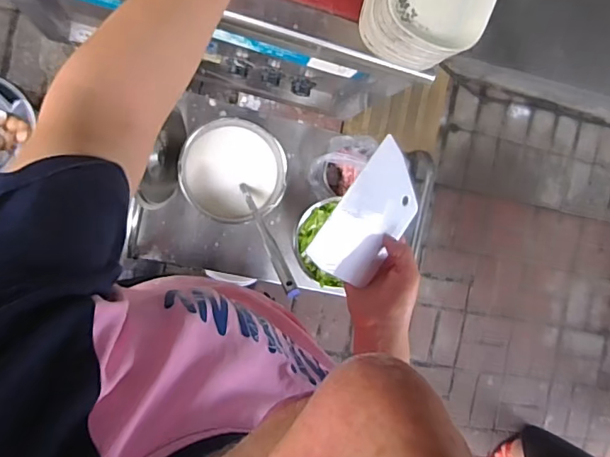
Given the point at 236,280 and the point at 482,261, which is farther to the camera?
the point at 482,261

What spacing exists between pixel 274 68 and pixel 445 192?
70.6cm

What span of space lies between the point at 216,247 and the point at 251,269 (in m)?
0.08

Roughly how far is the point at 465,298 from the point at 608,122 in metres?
0.64

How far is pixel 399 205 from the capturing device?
0.52m

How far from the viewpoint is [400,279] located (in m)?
0.48

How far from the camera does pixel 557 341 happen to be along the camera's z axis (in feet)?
4.53

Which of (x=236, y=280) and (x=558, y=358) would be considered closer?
(x=236, y=280)

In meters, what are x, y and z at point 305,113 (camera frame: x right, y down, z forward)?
(0.002, -0.288, 1.220)

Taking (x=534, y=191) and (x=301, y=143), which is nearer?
(x=301, y=143)

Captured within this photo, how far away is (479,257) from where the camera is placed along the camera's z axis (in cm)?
139.1

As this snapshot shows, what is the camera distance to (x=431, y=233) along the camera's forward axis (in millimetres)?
1384

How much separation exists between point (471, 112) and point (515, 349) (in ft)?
2.24

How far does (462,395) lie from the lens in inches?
54.05

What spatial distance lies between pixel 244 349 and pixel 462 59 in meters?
1.30

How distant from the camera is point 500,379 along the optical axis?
1382mm

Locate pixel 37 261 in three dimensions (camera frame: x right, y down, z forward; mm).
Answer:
(-132, 16, 241)

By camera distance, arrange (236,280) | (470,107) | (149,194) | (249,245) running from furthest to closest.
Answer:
(470,107) > (236,280) > (249,245) > (149,194)

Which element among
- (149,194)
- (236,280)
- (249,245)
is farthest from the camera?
(236,280)

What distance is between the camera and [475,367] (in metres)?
1.39

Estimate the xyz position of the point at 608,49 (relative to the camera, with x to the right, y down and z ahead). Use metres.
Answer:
(0.800, -0.472, 1.287)

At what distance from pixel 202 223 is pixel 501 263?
90.4 centimetres

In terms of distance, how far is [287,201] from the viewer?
0.95 meters
